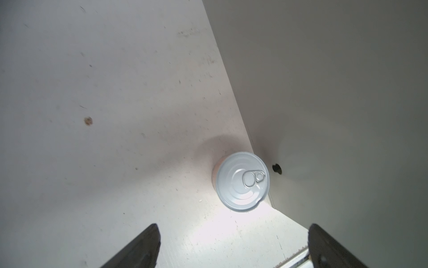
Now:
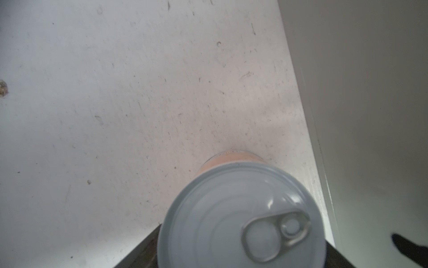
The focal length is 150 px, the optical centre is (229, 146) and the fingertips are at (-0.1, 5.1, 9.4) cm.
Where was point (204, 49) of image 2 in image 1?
[197, 101]
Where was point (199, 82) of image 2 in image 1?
[195, 115]
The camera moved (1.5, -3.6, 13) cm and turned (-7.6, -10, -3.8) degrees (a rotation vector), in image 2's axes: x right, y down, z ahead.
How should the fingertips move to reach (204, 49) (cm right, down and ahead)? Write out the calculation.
Match in image 1: (197, 101)
Lens distortion: small
Corrected for the turn = (197, 101) rotated by (7.6, 10, 3.8) degrees = (227, 78)
Shift in y = 78 - 49 = 29 px
Pixels from centre = 78 - 146 = -68 px
Depth = (focal length * move down - pixels from centre * move ahead) / shift = (150 * (-3.6) - (-68) * 13) / 29 = (-540 - (-884)) / 29 = 344 / 29 = 11.9 cm
Right of the camera: about -2.1 cm
Down from the camera: about -7.2 cm
Offset = (right, down, depth) - fingertips = (-2.1, -7.2, 11.9) - (-0.1, 5.1, 9.4) = (-2.0, -12.3, 2.5) cm
Between the fingers? no
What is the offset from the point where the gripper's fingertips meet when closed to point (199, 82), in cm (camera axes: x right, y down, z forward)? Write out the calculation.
Match in image 1: (195, 115)
Lens distortion: small
Corrected for the turn = (195, 115) rotated by (7.6, 10, 3.8) degrees = (224, 93)
Shift in x = 224 - 199 = 25 px
Pixels from centre = 224 - 229 = -5 px
Depth = (focal length * move right - pixels from centre * move ahead) / shift = (150 * 1.5 - (-5) * 13) / 25 = (225 - (-65)) / 25 = 290 / 25 = 11.6 cm
Right of the camera: about -2.3 cm
Down from the camera: about -4.7 cm
Offset = (right, down, depth) - fingertips = (-2.3, -4.7, 11.6) - (-0.1, 5.1, 9.4) = (-2.2, -9.8, 2.2) cm
Between the fingers? no
